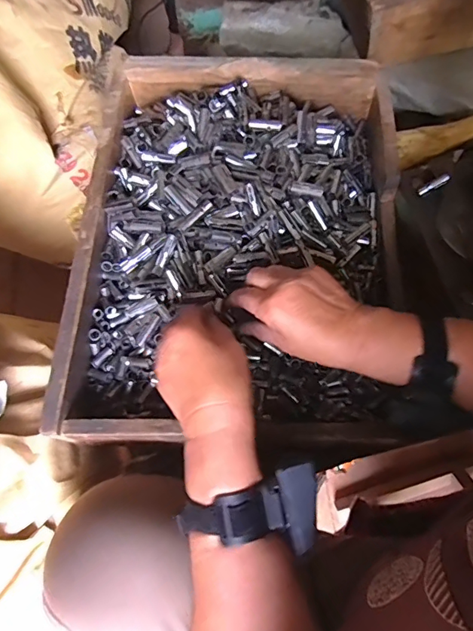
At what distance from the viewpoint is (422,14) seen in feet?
1.927

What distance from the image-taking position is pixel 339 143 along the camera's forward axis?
559 mm

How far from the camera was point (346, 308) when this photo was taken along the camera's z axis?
398 millimetres

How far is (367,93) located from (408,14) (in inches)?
5.44

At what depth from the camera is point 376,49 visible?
0.634m

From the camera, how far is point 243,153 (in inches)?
19.77

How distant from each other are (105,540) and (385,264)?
389mm

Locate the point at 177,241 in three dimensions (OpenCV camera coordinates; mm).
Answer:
(-63, -80, 491)

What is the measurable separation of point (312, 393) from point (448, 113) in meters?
0.499

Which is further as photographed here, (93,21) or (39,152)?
(93,21)

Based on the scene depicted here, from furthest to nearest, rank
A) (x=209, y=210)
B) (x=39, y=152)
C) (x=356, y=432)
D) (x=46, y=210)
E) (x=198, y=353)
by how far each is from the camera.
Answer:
1. (x=46, y=210)
2. (x=39, y=152)
3. (x=209, y=210)
4. (x=356, y=432)
5. (x=198, y=353)

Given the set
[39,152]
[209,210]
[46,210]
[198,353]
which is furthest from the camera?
[46,210]

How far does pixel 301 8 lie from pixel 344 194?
1.006 feet

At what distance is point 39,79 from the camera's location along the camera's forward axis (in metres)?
0.737

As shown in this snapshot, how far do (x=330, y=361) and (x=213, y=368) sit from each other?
0.110m

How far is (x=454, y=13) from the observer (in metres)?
0.594

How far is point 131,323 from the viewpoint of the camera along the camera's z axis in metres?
0.485

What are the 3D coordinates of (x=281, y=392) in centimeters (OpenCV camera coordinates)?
(4.7, 7.9, 46.3)

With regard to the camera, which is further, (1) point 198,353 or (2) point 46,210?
(2) point 46,210

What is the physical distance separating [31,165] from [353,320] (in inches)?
22.37

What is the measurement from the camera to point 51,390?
1.413 feet

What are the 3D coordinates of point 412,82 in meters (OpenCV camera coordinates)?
(0.263, -0.349, 0.659)
